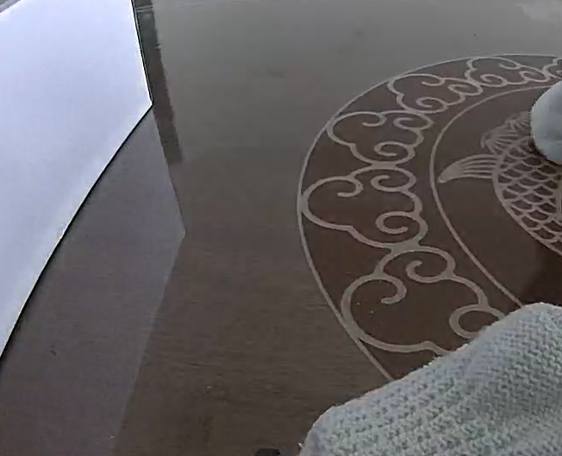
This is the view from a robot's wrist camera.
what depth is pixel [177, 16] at The depth is 0.471 m.
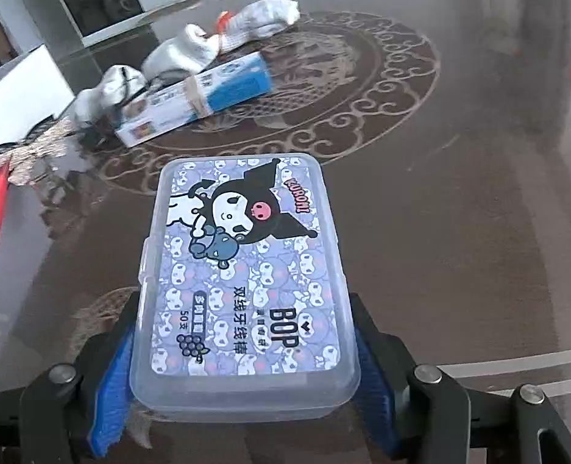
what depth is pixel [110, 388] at The depth is 0.075 m.
